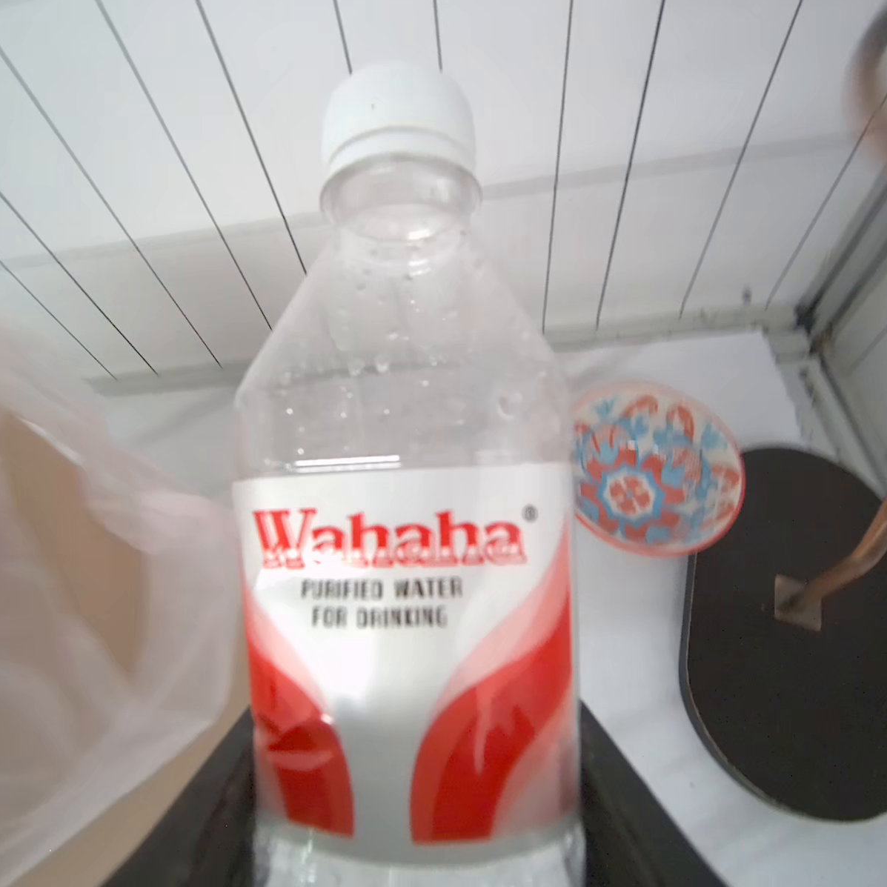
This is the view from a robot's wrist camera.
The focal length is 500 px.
### image from the wrist: is it up or down to get on the white-capped plastic bottle
Up.

### After going 0.5 meters forward, am I still short of the small patterned bowl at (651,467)? Write 1 for yes and 0 for no.
0

### Horizontal alignment with the small patterned bowl requires moving which way, left or right?
Right.

### Quick one: depth of the white-capped plastic bottle?
0.064 meters.

